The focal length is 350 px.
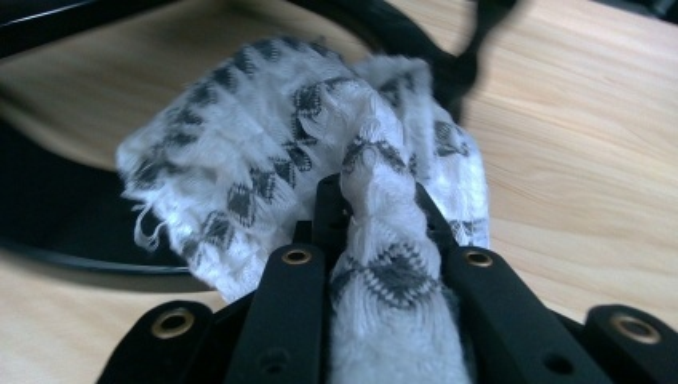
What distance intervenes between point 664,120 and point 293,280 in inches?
11.28

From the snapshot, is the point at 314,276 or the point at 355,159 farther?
the point at 355,159

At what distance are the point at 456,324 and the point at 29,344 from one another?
0.378 feet

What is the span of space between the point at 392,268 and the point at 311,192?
0.037m

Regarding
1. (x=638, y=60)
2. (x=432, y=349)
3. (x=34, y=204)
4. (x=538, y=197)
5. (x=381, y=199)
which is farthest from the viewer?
(x=638, y=60)

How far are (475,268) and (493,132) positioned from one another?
0.144 metres

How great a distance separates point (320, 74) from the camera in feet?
0.361

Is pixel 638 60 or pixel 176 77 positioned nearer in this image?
pixel 176 77

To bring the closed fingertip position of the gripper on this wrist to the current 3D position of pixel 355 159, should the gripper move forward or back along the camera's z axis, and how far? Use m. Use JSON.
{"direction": "back", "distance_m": 0.025}

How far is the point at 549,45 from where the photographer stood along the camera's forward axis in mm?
279

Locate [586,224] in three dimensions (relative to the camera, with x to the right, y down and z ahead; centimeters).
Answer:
(11.4, 1.5, 15.9)

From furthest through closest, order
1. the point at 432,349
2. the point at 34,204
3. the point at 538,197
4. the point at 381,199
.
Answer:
1. the point at 538,197
2. the point at 34,204
3. the point at 381,199
4. the point at 432,349

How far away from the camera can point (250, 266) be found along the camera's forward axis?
0.089m

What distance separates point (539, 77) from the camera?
9.52 inches

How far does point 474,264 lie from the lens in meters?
0.071

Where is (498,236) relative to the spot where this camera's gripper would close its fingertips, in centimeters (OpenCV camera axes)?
(5.9, 1.2, 3.5)

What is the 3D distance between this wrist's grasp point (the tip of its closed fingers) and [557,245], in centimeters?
9.4

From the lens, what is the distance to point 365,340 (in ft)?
0.184

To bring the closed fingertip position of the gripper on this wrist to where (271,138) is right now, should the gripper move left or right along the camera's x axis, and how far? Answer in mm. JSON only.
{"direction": "left", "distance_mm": 28}

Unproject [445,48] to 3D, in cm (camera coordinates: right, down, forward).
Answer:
(7.6, -10.2, 24.7)

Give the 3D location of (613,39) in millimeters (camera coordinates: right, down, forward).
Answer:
(246, -137, 309)

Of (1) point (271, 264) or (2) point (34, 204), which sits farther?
(2) point (34, 204)

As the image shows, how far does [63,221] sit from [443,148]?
125 millimetres

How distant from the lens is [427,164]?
0.104 meters

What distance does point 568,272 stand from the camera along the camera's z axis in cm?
14.0

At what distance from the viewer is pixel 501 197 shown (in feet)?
0.531

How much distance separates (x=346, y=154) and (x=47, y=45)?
189 millimetres
